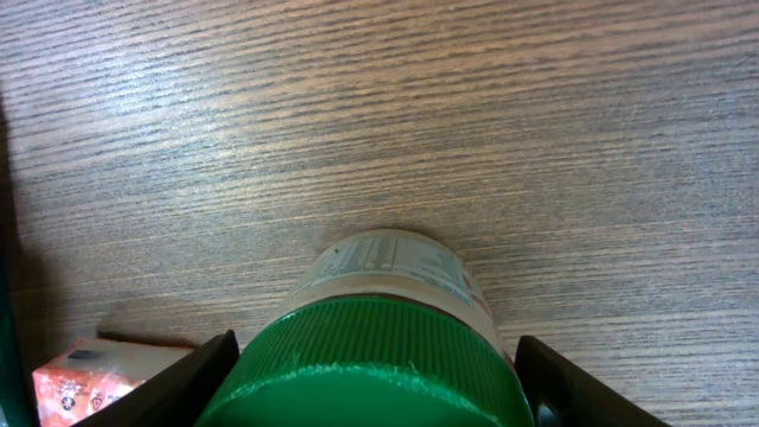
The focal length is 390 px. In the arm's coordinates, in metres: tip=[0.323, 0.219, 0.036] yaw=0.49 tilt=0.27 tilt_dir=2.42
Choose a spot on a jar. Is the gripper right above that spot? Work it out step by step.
Jar: pixel (386, 267)
Spot straight below the gripper: (388, 285)
Gap right in the picture ≈ 0.002 m
Gap up in the picture ≈ 0.021 m
Picture right, in the arm's axes = (cos(yaw), sin(yaw)) = (cos(0.49), sin(0.49)) = (0.882, 0.471)
Picture up, in the arm's axes = (-sin(yaw), cos(yaw)) = (-0.471, 0.882)
Move = gap right × picture right + gap up × picture up = 0.002 × (0.882, 0.471) + 0.021 × (-0.471, 0.882) = (-0.008, 0.019) m
Target = tip + move = (0.323, 0.219) + (-0.008, 0.019) = (0.315, 0.238) m
Distance to move = √((-0.008)² + 0.019²) = 0.021 m
Lined up (within 0.02 m)? 0.021 ≥ 0.02, so no
